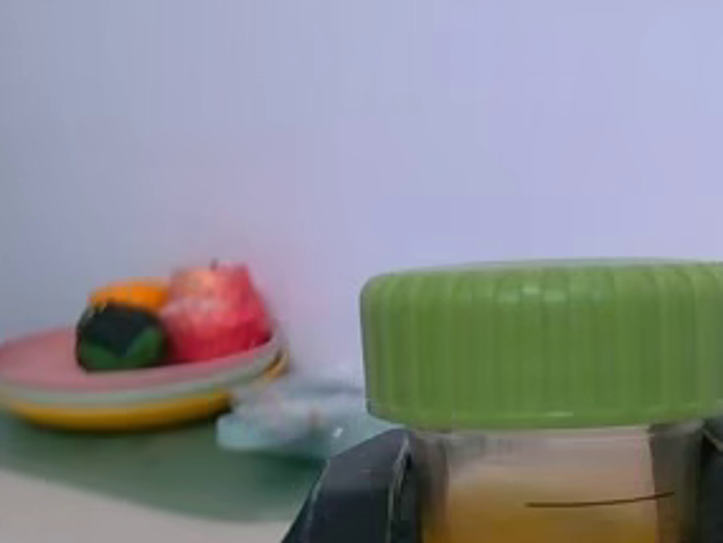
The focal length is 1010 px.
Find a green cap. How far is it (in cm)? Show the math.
Pixel: (511, 346)
Endpoints: (554, 262), (554, 427)
Apparent span = 427 − 262 = 165 px
Actual span ≈ 1.3 cm
Distance = focal length × actual span / apparent span = 1010 × 1.3 / 165 = 8.0 cm
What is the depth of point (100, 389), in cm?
63.2
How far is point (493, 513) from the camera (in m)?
0.09
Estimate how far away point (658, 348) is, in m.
0.08
